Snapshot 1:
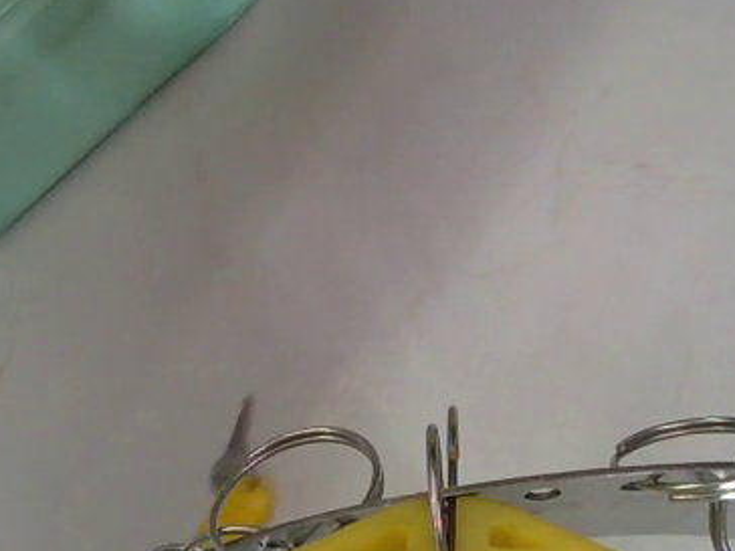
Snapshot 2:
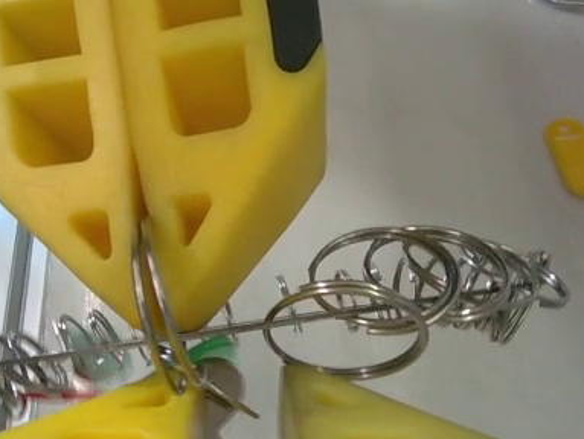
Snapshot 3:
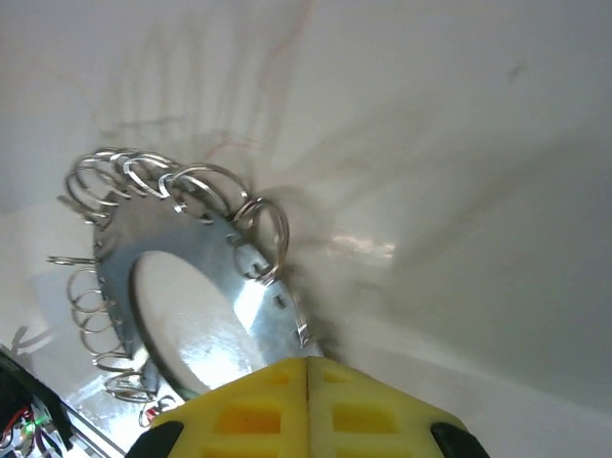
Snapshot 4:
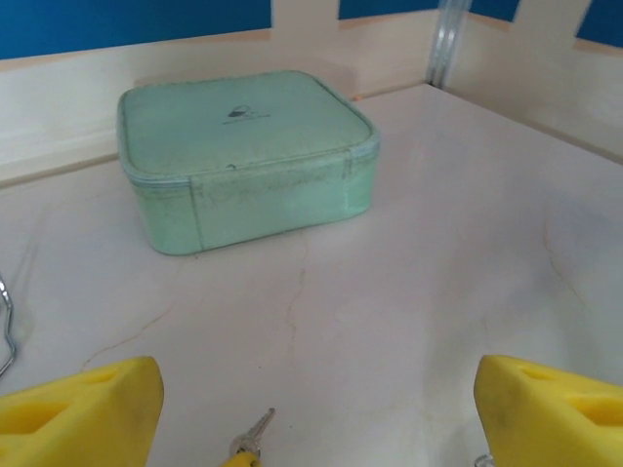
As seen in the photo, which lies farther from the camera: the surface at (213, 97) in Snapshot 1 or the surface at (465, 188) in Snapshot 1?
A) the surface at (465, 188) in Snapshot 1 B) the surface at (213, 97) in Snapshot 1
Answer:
B) the surface at (213, 97) in Snapshot 1
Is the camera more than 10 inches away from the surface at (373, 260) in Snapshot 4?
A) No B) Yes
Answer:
B) Yes
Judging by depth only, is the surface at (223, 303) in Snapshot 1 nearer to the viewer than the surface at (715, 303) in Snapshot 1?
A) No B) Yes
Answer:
A) No
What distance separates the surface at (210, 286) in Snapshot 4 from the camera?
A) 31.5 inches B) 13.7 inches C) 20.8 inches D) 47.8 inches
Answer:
B) 13.7 inches
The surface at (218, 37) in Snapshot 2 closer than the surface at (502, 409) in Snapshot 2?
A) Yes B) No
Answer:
A) Yes
